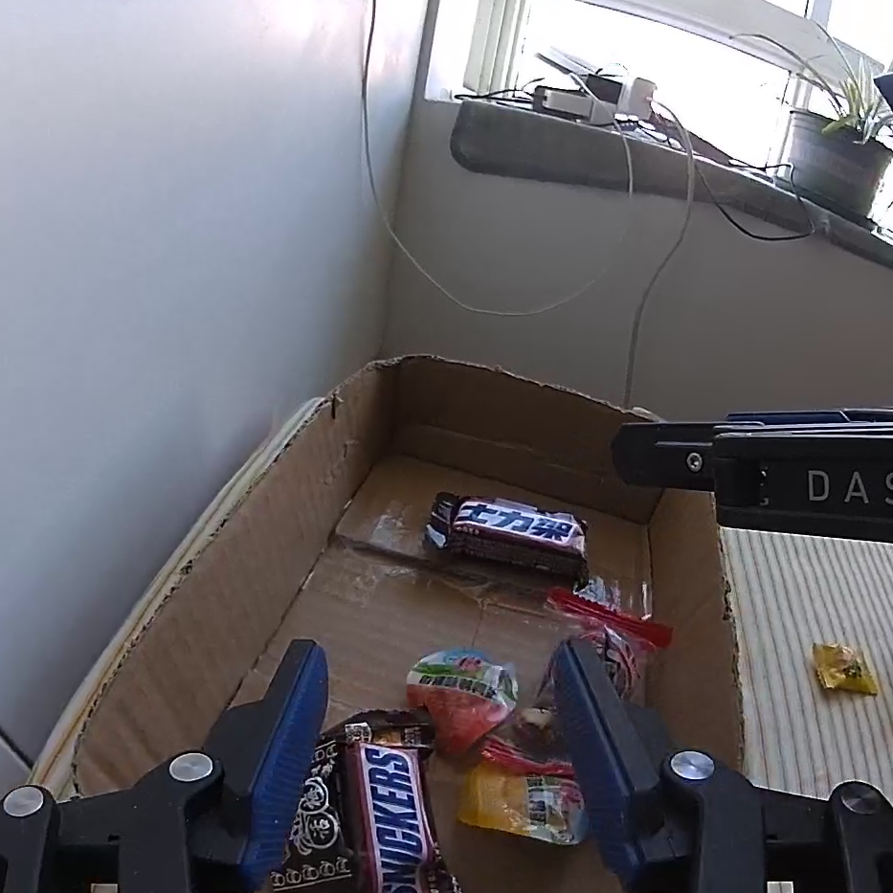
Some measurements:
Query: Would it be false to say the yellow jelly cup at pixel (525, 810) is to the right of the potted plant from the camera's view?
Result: Yes.
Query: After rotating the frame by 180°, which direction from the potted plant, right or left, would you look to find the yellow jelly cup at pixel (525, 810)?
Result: Right.
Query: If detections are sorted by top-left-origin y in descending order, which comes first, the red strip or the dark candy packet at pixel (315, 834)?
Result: The dark candy packet.
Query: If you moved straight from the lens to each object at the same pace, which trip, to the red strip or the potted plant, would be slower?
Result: The potted plant.
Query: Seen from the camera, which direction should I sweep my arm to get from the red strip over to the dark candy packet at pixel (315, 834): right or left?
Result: Left.
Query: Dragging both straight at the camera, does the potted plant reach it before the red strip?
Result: No.
